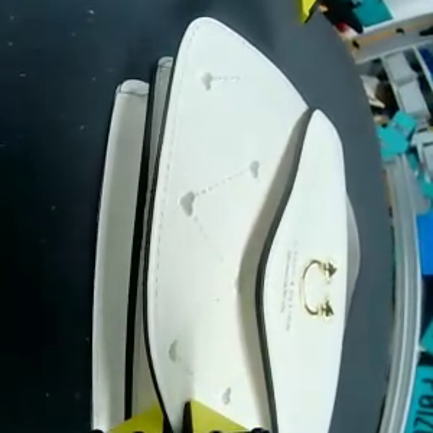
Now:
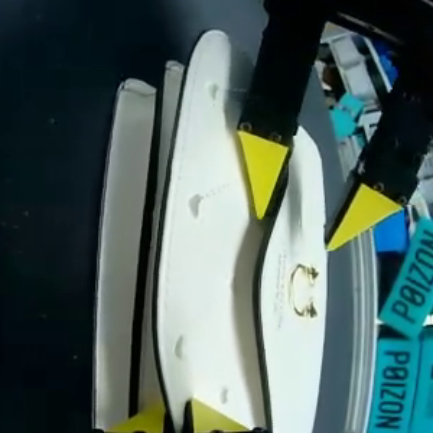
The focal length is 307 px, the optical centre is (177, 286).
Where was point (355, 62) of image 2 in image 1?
[408, 79]
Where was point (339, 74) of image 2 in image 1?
[393, 91]
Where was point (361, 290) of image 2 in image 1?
[404, 315]
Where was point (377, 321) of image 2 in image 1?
[418, 347]
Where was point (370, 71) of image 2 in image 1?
[422, 88]
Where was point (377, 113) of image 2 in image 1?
[429, 131]
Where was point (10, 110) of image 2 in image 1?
[44, 118]
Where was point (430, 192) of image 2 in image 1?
out of view
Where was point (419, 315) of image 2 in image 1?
out of view
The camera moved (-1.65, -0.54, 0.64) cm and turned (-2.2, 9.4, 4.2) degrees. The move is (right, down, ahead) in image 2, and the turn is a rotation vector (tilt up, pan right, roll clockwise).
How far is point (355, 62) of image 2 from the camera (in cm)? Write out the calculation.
Match in image 1: (408, 79)
Lens distortion: too large to triangulate
Depth by eye ≈ 206.6 cm
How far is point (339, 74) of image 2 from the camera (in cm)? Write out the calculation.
Match in image 1: (393, 91)
Lens distortion: too large to triangulate
Depth by eye ≈ 222.9 cm
